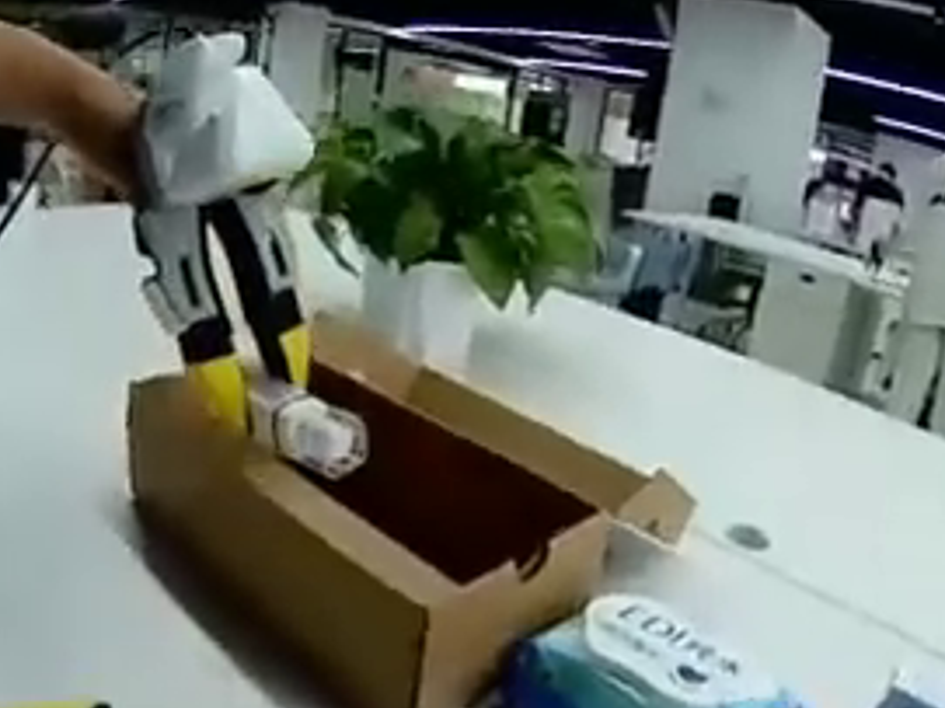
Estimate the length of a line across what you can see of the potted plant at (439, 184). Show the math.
Actual span ~ 24.0 cm
Edge pixels: (401, 110), (502, 305)
Span in the image = sqrt((502 - 401)**2 + (305 - 110)**2) = 220 px
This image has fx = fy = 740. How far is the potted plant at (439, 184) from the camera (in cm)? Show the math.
Distance from the camera = focal length * actual span / span in the image = 740 * 24.0 / 220 = 80.7 cm
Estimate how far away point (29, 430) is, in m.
0.573
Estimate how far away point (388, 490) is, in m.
0.528
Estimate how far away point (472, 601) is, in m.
0.326
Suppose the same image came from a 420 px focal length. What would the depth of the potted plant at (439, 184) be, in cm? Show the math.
Distance from the camera = focal length * actual span / span in the image = 420 * 24.0 / 220 = 45.8 cm
